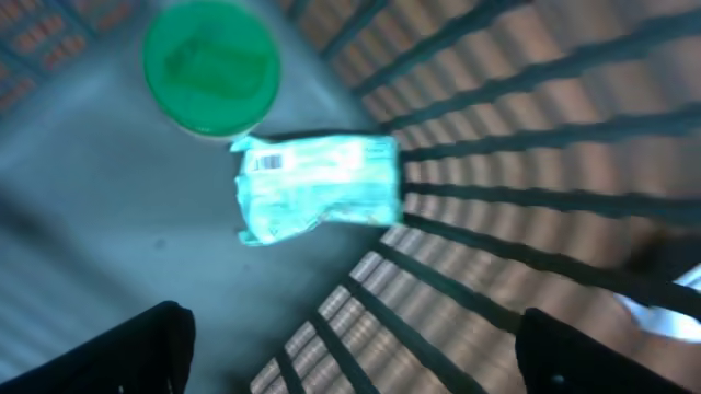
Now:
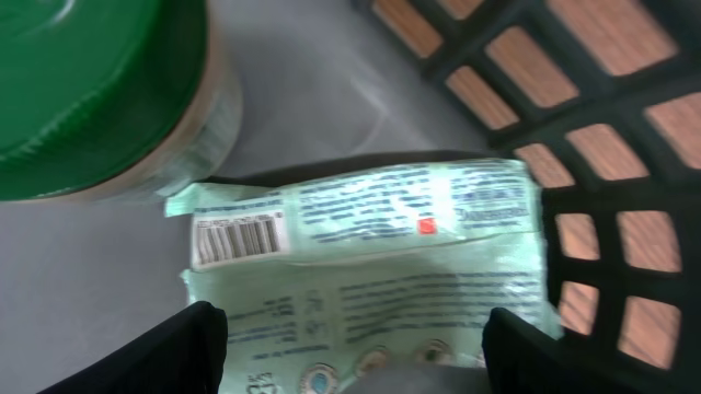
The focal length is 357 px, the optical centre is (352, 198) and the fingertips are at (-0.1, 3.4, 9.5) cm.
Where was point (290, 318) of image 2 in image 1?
[287, 197]
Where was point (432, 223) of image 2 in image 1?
[350, 161]
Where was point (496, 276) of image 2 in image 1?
[376, 184]
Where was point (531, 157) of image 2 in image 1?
[397, 135]
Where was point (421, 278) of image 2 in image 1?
[344, 184]
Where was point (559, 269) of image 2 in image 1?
[407, 186]
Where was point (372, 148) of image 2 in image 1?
[325, 125]
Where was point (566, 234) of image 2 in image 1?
[410, 170]
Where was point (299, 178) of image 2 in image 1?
[293, 137]
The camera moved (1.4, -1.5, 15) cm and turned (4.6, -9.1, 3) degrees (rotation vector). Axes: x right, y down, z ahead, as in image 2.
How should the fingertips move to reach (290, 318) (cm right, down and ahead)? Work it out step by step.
In image 1: (287, 197)
Lens distortion: small
With the camera's turn undone = (287, 197) rotated by (-4.6, 9.1, -3) degrees = (345, 227)
Shift in y = 227 - 318 = -91 px
Pixels from centre = 227 - 198 = 29 px
Depth = (focal length · move down - pixels from centre · move ahead) / shift = (357 · (-1.5) - 29 · 15) / (-91) = (-535.5 - 435) / (-91) = -970.5 / (-91) = 10.7 cm
Right of the camera = (x - centre x) · depth / focal length = (290 - 352) · 10.7 / 357 = -1.9 cm
Down from the camera = (y - centre y) · depth / focal length = (318 - 198) · 10.7 / 357 = 3.6 cm
Offset = (right, down, depth) - fingertips = (-1.9, 3.6, 10.7) - (-0.1, 3.4, 9.5) = (-1.8, 0.2, 1.2) cm
Is that point where the fingertips would close? maybe
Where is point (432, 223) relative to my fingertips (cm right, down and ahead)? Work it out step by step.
In image 1: (350, 161)
Lens distortion: small
With the camera's turn undone = (350, 161) rotated by (-4.6, 9.1, -3) degrees = (406, 188)
Shift in y = 188 - 223 = -35 px
Pixels from centre = 188 - 198 = -10 px
Depth = (focal length · move down - pixels from centre · move ahead) / shift = (357 · (-1.5) - (-10) · 15) / (-35) = (-535.5 - (-150)) / (-35) = -385.5 / (-35) = 11.0 cm
Right of the camera = (x - centre x) · depth / focal length = (432 - 352) · 11.0 / 357 = 2.5 cm
Down from the camera = (y - centre y) · depth / focal length = (223 - 198) · 11.0 / 357 = 0.8 cm
Offset = (right, down, depth) - fingertips = (2.5, 0.8, 11.0) - (-0.1, 3.4, 9.5) = (2.6, -2.6, 1.5) cm
Is that point where the fingertips would close? no
